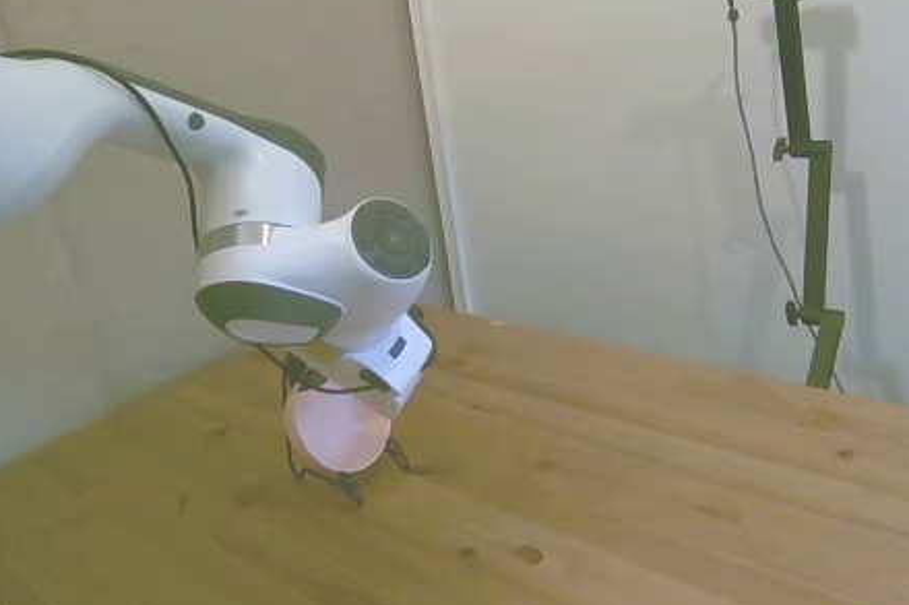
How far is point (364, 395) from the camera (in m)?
0.789
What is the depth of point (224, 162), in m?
0.645
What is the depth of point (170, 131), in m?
0.598
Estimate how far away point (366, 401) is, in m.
0.796
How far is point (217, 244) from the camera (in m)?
0.611
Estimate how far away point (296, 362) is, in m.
0.829
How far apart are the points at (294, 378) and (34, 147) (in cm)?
45.1
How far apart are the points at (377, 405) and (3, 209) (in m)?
0.414
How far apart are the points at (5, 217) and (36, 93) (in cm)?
7.5
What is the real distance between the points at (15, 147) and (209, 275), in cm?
17.7
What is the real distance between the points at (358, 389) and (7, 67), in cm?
43.3
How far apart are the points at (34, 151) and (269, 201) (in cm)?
18.8
